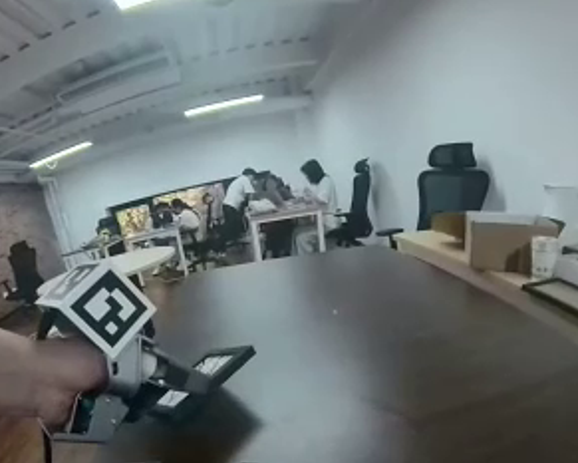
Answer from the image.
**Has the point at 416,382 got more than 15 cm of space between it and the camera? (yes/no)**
Yes.

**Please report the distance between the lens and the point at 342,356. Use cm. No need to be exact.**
44 cm.

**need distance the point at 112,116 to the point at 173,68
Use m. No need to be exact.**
1.56 m.

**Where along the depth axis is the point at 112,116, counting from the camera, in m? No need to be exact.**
4.01 m.

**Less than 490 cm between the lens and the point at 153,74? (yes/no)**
Yes.

